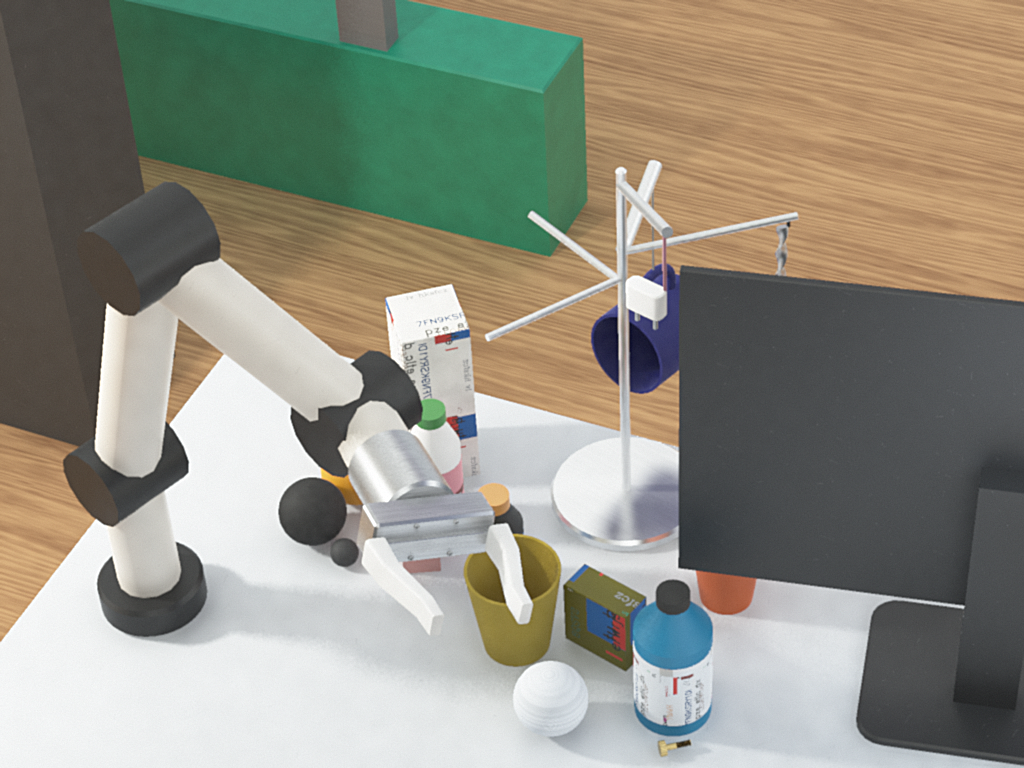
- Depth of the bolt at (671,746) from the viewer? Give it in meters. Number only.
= 2.12
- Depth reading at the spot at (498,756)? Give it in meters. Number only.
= 2.14
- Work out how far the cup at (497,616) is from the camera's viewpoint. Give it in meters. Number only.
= 2.15
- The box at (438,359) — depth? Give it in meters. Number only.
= 2.28
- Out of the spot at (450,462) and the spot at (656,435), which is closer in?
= spot at (450,462)
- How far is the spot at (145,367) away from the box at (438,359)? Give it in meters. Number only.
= 0.37
